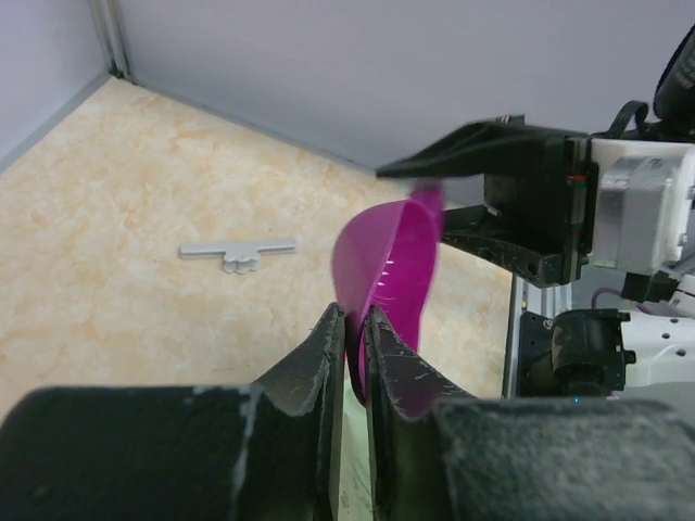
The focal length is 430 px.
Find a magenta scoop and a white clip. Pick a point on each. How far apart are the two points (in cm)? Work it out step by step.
Magenta scoop: pixel (384, 250), depth ≈ 15.4 cm
White clip: pixel (242, 255), depth ≈ 54.4 cm
Difference in the image plane ≈ 15.3 cm
Depth difference = 54.4 − 15.4 = 39.0 cm
Straight-line distance = √(difference in the image plane² + depth difference²) = √(15.3² + 39.0²) = 41.9 cm
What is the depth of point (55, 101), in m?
0.63
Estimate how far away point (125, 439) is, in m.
0.03
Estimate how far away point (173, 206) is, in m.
0.57
